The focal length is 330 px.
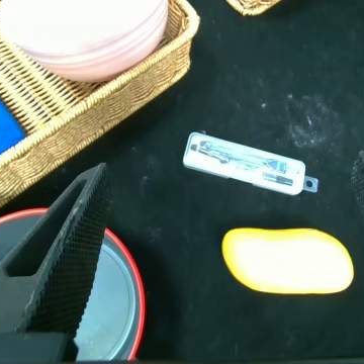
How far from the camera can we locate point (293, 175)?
1.082ft

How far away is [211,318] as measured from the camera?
0.968 feet

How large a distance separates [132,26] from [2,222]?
17.5 centimetres

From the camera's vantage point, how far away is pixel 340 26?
0.408 m

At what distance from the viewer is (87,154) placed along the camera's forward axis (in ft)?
1.081

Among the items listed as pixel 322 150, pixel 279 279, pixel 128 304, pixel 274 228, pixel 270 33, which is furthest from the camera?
pixel 270 33

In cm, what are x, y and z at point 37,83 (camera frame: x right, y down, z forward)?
(-14.4, -9.9, 33.7)

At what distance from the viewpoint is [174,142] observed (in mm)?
341

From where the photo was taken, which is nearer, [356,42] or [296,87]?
[296,87]

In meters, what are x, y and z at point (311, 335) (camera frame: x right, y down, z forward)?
(0.122, 0.144, 0.297)

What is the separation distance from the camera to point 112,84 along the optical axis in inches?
11.00

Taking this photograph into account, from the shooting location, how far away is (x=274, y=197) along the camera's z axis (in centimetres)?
33.3

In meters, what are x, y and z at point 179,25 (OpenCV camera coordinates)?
(-0.002, -0.155, 0.321)

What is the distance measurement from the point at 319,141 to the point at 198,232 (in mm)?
171

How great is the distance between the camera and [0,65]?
0.339 metres

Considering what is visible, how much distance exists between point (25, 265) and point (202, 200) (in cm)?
25.2

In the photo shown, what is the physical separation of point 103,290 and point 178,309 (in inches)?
2.71

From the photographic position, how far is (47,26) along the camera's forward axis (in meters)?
0.263

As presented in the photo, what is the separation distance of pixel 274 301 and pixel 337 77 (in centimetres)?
27.4

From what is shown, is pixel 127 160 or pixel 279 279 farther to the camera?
pixel 127 160

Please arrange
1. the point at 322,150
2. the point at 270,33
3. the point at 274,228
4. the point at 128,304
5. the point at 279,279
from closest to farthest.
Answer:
the point at 279,279 < the point at 128,304 < the point at 274,228 < the point at 322,150 < the point at 270,33

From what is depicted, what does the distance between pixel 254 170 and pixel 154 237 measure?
0.394ft

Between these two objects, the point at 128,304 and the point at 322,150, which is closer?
the point at 128,304
